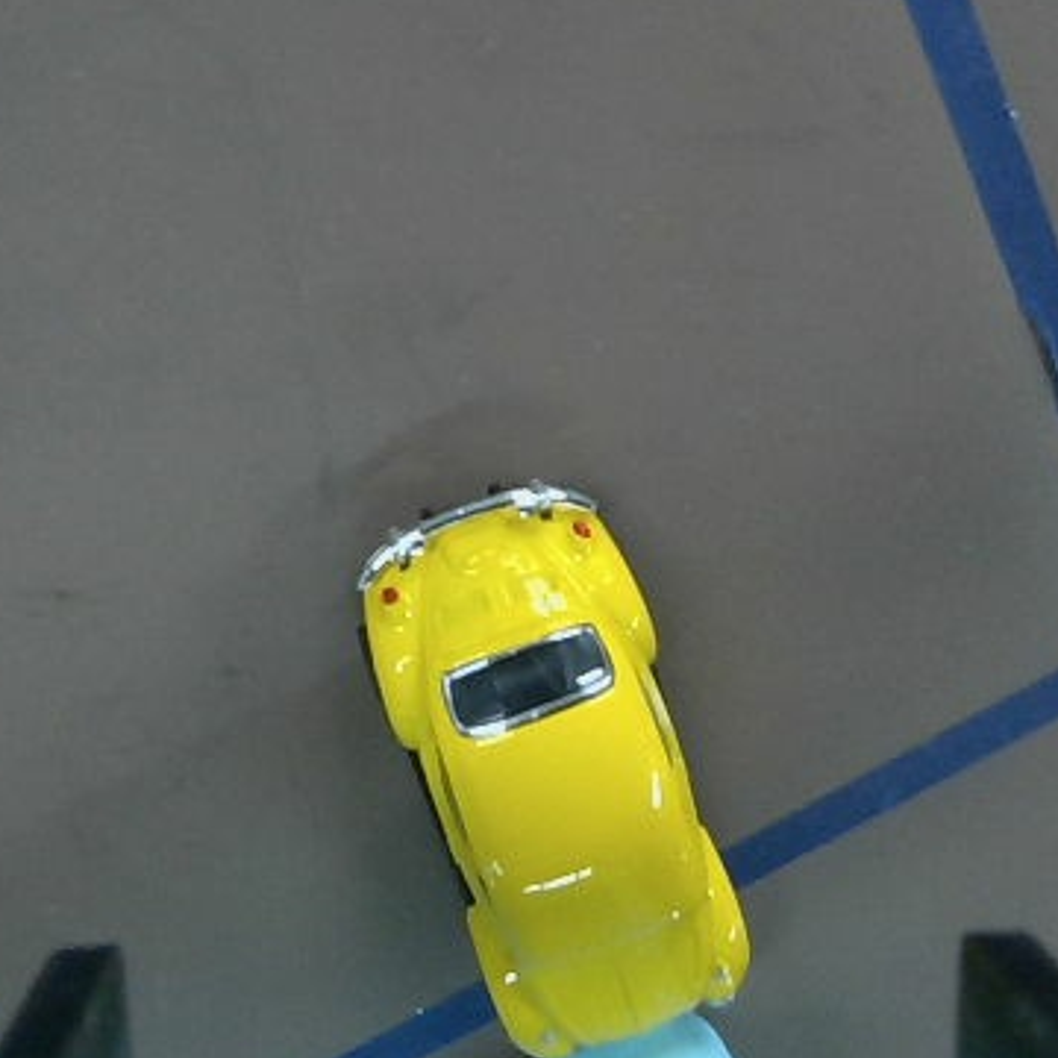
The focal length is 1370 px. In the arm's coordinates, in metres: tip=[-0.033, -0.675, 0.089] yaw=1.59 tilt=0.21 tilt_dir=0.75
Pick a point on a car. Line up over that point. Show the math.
Car: pixel (506, 636)
Going straight down, the gripper lands at: (460, 765)
Offset right in the picture ≈ 0.009 m
Offset up in the picture ≈ 0.019 m
Picture right, in the arm's axes = (cos(yaw), sin(yaw)) = (cos(1.59), sin(1.59)) = (-0.019, 1.000)
Picture up, in the arm's axes = (-sin(yaw), cos(yaw)) = (-1.000, -0.019)
Move = offset right · picture right + offset up · picture up = 0.009 · (-0.019, 1.000) + 0.019 · (-1.000, -0.019) = (-0.019, 0.009) m
New position = tip + move = (-0.033, -0.675) + (-0.019, 0.009) = (-0.052, -0.666) m
Length of the move = √((-0.019)² + 0.009²) = 0.021 m
Lined up before the move (within 0.02 m)? 0.021 ≥ 0.02, so no
